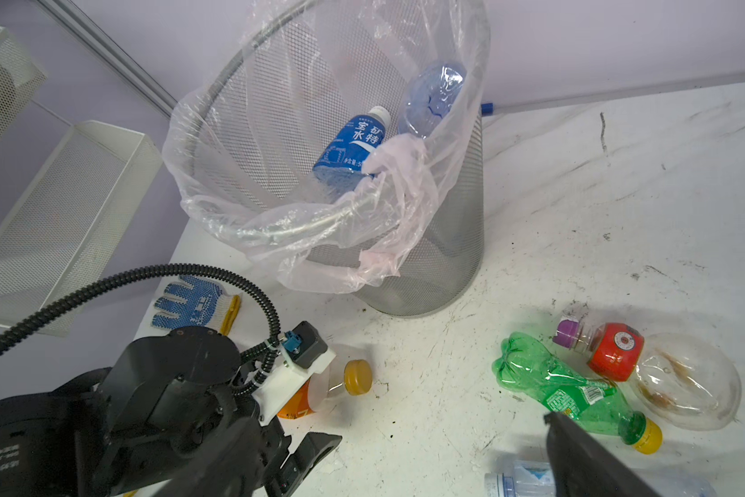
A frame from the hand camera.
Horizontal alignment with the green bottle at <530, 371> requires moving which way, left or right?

right

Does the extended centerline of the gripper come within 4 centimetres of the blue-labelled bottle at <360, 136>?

nope

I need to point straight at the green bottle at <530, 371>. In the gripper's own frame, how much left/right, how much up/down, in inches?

right: 5.2 and down: 5.4

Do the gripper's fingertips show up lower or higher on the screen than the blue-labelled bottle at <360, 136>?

lower

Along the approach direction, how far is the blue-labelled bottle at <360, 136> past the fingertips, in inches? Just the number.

11.8

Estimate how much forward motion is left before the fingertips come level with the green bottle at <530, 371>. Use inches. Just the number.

6.1

